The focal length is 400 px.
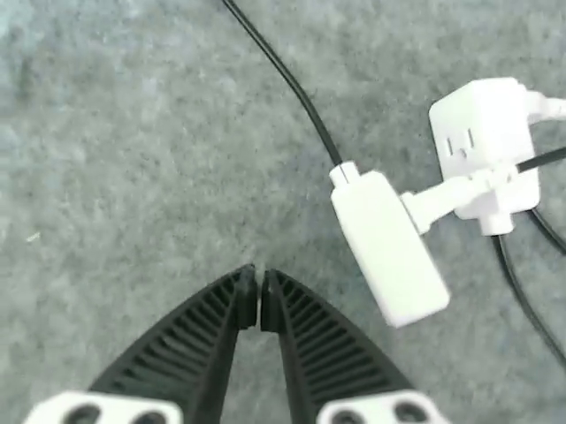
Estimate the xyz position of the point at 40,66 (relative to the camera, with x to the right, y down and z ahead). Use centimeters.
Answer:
(-9.3, -5.4, 14.8)

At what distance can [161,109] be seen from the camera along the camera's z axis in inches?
6.02

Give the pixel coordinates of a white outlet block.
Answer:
(485, 124)

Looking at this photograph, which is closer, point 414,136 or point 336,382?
point 336,382

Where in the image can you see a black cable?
(281, 68)

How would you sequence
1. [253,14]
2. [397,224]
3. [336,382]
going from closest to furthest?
[336,382] → [397,224] → [253,14]

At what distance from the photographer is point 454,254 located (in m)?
0.162

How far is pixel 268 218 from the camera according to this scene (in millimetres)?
152

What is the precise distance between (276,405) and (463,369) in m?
0.073

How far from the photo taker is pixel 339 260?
15.3 centimetres

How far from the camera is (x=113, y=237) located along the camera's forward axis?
0.462 feet

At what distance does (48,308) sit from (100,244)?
26 millimetres

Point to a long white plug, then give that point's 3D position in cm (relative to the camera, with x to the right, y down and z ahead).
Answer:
[389, 251], at (3.1, 1.2, 12.4)

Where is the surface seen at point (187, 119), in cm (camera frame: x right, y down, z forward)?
(-4.0, -3.6, 15.4)

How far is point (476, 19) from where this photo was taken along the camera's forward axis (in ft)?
0.622

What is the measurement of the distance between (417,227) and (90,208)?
0.369 feet

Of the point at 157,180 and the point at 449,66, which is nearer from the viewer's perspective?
the point at 157,180

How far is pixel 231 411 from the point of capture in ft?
0.448

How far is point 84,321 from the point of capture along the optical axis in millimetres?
134

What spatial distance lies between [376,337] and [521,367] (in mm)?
61
